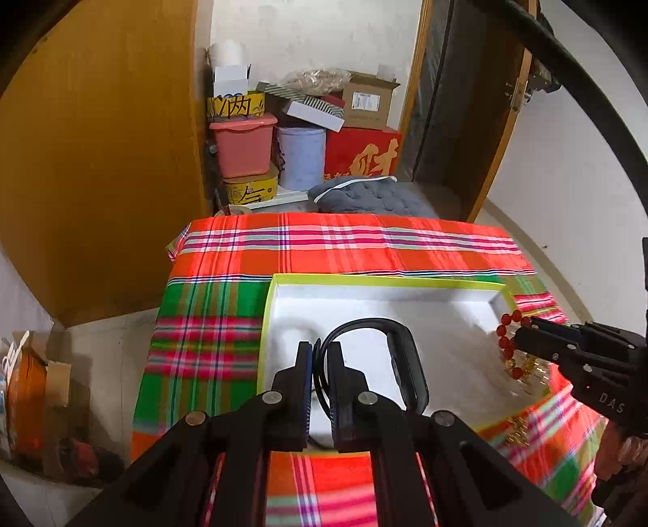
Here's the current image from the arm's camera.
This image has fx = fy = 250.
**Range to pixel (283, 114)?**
It's 73.2 centimeters away.

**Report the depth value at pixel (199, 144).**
Somewhere near 48.7 centimeters.

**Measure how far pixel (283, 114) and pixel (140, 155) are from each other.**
About 53.0 centimeters.

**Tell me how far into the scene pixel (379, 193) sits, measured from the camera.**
Maybe 85.8 centimeters.

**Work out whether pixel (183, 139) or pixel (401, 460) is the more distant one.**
Pixel (183, 139) is the more distant one.

